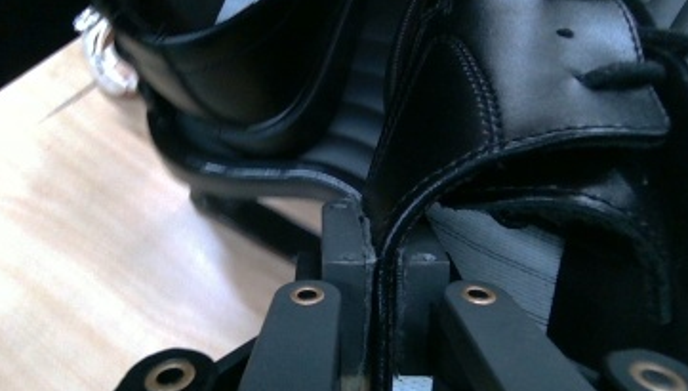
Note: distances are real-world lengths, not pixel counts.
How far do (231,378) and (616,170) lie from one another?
0.086 meters

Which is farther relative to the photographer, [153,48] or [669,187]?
[153,48]

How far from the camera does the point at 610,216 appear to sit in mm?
86

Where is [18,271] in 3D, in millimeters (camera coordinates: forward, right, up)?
(301, -244, -57)

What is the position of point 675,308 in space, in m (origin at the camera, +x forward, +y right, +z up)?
(0.098, 0.078, -0.027)

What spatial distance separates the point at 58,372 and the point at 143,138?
0.200 m

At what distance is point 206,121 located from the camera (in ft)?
0.619

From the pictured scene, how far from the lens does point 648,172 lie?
0.093 metres

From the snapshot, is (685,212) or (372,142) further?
(372,142)

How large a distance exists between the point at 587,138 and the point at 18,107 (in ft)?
1.580

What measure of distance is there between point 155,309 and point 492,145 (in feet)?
0.899

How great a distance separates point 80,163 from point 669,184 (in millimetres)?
400

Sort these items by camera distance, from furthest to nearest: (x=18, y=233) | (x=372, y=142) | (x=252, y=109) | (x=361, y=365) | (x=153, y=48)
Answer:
(x=18, y=233)
(x=372, y=142)
(x=252, y=109)
(x=153, y=48)
(x=361, y=365)

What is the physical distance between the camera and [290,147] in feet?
0.692

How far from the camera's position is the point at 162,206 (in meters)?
0.331

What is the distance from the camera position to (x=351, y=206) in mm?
118

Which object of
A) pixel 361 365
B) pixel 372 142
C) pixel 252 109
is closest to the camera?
pixel 361 365

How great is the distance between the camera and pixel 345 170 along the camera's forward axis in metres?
0.214

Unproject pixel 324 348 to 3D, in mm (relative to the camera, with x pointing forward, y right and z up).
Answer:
(60, -3, -23)

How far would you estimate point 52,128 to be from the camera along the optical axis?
1.236 feet

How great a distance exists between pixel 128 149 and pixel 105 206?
59 mm

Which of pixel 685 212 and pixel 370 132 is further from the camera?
pixel 370 132

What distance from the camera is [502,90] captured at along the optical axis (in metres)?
0.091
